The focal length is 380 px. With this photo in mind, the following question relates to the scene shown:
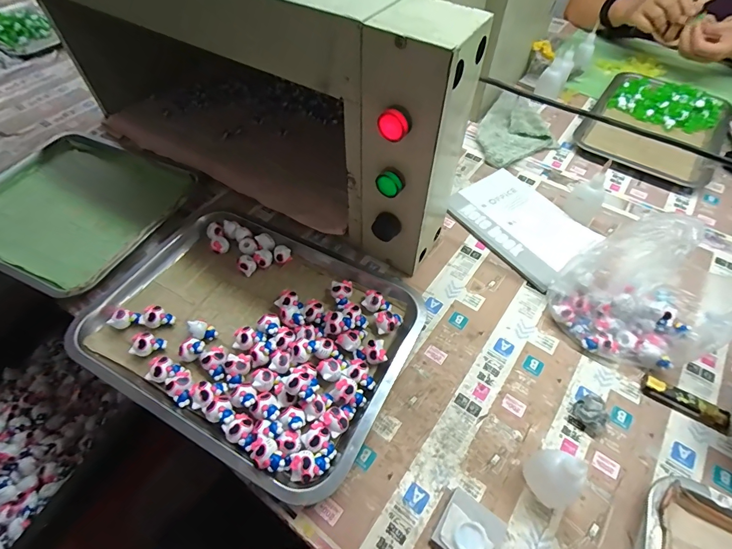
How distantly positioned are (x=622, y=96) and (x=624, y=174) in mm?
217

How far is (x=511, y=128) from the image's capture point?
2.176ft

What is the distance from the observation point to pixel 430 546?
0.33 metres

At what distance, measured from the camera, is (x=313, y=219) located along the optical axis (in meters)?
0.55

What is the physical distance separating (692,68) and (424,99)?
873 mm

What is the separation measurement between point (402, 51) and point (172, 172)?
47.2 centimetres

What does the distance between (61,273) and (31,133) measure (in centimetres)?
30.1

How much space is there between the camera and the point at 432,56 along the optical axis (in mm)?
289

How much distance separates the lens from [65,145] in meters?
0.65

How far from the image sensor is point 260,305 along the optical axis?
468 mm

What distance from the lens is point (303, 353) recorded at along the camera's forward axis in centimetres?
39.7

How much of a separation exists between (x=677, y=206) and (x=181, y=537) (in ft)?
2.64

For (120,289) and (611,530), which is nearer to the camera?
(611,530)

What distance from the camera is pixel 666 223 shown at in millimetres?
420

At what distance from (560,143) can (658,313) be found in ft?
1.18

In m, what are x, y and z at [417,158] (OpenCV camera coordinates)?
(0.048, -0.109, 0.360)

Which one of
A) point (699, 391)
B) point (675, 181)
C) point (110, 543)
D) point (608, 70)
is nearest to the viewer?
point (699, 391)

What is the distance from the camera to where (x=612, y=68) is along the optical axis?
2.632 ft

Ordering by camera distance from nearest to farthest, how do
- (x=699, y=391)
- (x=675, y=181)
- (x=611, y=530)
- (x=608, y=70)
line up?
(x=611, y=530) < (x=699, y=391) < (x=675, y=181) < (x=608, y=70)

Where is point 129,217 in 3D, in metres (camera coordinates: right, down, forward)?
(-0.387, -0.094, 0.628)

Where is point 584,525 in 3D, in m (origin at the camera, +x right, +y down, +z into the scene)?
(0.193, 0.222, 0.340)

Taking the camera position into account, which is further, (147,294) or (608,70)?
(608,70)

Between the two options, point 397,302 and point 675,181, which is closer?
point 397,302
